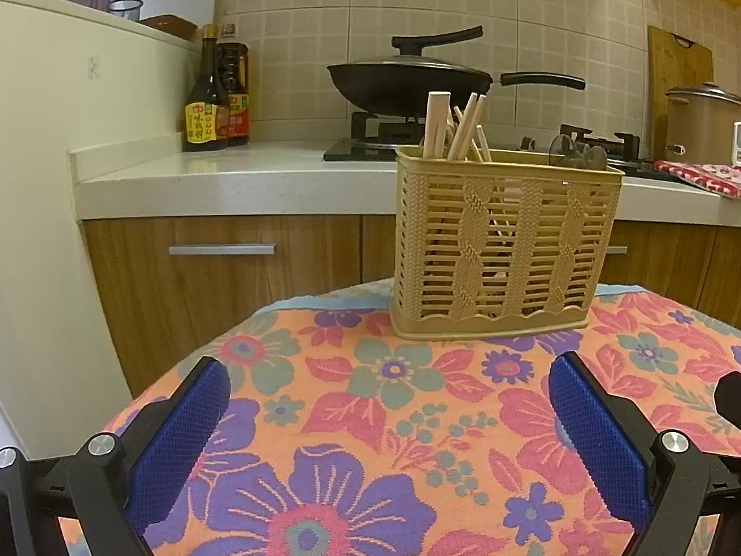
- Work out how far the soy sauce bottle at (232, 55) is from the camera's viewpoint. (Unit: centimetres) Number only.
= 78
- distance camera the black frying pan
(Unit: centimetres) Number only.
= 62
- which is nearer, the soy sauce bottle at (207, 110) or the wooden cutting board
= soy sauce bottle
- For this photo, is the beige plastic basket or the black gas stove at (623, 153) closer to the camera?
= beige plastic basket
